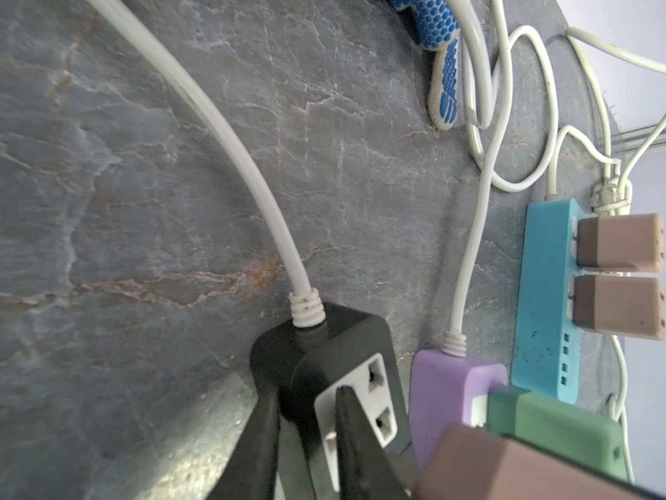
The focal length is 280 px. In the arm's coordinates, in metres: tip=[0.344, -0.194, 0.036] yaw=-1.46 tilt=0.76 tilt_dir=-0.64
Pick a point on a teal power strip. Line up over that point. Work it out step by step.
Teal power strip: pixel (546, 358)
Where the gripper would land: (298, 408)
Error right in the picture ≈ 0.234 m
Error up in the picture ≈ -0.025 m, ignoring height (the point only appears above the landing spot because of the viewpoint)
Picture right, in the arm's axes = (cos(yaw), sin(yaw)) = (cos(-1.46), sin(-1.46)) = (0.111, -0.994)
Picture up, in the arm's axes = (-sin(yaw), cos(yaw)) = (0.994, 0.111)
Move = error right × picture right + error up × picture up = 0.234 × (0.111, -0.994) + (-0.025) × (0.994, 0.111) = (0.001, -0.235) m
Target = tip + move = (0.344, -0.194) + (0.001, -0.235) = (0.345, -0.429) m
Length of the move = √(0.001² + (-0.235)²) = 0.235 m
Already lined up (within 0.02 m)? 0.235 ≥ 0.02, so no
